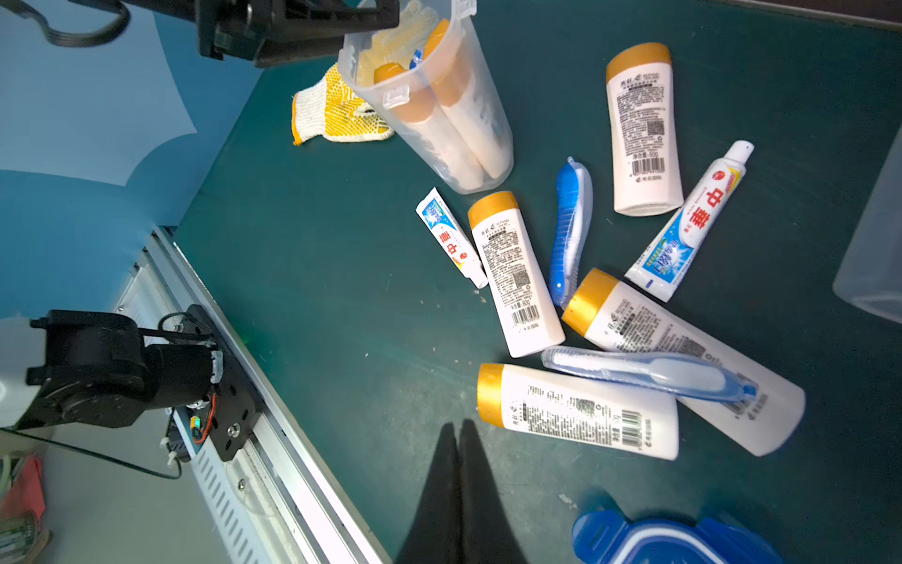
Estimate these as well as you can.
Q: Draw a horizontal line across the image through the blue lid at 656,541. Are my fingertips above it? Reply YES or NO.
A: YES
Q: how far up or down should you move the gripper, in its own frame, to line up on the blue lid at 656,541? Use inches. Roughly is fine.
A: Down 5 inches
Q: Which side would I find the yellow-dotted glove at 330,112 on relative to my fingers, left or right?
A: Left
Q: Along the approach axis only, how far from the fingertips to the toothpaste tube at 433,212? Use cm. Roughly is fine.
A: Approx. 22 centimeters
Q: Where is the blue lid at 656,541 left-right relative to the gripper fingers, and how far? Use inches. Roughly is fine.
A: Right 5 inches
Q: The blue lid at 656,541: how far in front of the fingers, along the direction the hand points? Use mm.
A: Approx. 35 millimeters
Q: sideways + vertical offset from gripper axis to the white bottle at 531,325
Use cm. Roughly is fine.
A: Right 5 centimeters and down 5 centimeters
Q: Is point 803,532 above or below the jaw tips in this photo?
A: Below
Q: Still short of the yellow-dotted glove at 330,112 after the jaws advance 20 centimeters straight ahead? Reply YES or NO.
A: YES
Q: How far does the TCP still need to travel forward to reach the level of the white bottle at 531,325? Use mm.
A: Approx. 120 millimeters
